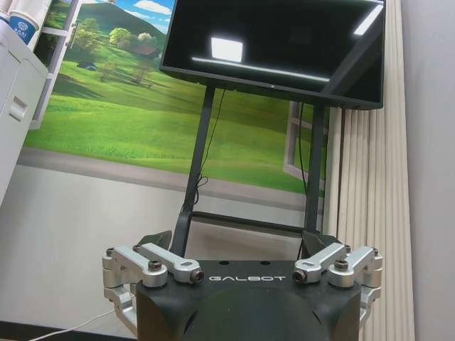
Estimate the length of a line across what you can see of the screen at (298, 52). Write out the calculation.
True size ≈ 93.7 cm
Edges: (164, 51), (382, 54)
Size in the image = √((382 - 164)² + (54 - 51)²) = 218 px
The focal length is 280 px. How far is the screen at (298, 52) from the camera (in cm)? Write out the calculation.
Depth = focal length · true size / size in the image = 280 · 93.7 / 218 = 120.3 cm
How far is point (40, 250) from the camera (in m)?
1.142
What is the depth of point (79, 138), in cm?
125.7
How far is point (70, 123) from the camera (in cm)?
126.7
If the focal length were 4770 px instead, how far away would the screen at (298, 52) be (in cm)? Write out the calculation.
Depth = focal length · true size / size in the image = 4770 · 93.7 / 218 = 2050.2 cm
